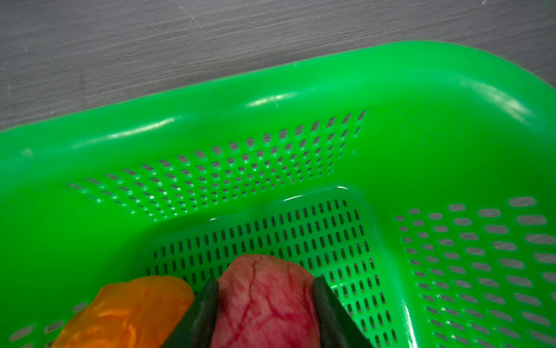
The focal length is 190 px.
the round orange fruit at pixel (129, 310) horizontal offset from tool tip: left: 2.5 inches
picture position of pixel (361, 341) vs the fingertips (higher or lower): lower
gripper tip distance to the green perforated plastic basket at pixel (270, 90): 3.3 inches
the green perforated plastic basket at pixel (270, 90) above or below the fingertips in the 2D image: above
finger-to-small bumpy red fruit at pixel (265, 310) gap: 0.7 inches
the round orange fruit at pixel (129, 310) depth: 3.5 inches
